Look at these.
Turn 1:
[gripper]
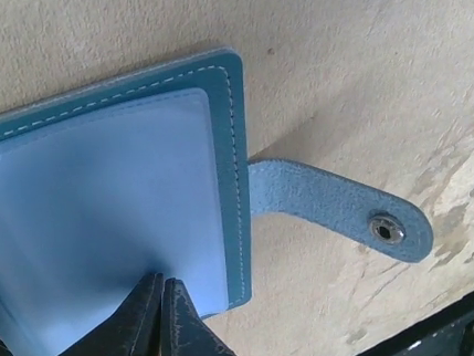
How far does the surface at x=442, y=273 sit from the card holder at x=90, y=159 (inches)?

approx. 8.5 inches

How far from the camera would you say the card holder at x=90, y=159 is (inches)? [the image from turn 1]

approx. 4.3 inches

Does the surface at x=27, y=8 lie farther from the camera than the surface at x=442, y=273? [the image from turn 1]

no

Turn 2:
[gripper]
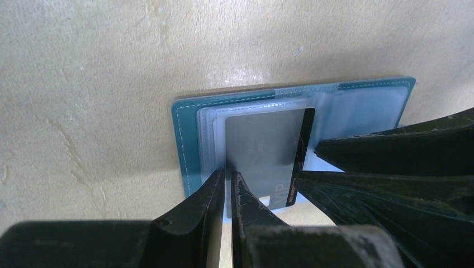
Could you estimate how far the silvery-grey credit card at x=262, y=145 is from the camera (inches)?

approx. 5.9 inches

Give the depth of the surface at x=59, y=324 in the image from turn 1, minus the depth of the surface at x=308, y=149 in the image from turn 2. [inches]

-1.3 inches

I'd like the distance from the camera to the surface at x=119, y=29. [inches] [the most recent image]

approx. 4.1 inches

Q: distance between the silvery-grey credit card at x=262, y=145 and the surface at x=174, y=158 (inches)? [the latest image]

approx. 2.2 inches

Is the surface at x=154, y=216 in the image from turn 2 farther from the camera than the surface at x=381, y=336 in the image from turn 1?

no

